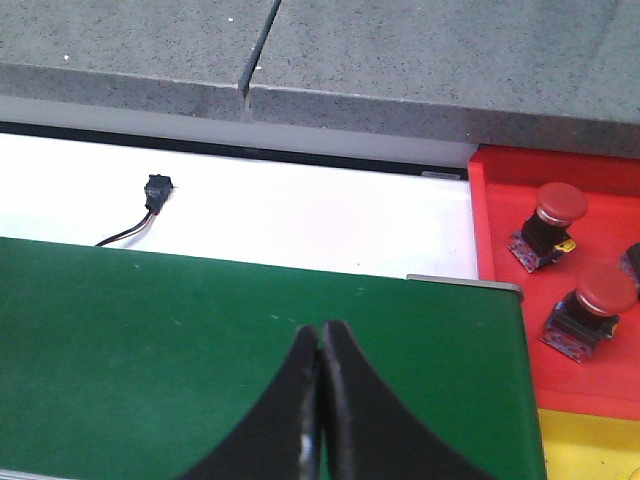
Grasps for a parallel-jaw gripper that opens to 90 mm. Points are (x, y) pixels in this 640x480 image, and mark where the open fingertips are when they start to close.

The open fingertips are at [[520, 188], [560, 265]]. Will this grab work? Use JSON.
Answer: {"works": true}

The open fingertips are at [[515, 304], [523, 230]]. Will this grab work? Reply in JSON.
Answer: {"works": false, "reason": "finger_hits_object"}

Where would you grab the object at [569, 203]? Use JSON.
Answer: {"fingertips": [[512, 207], [586, 242]]}

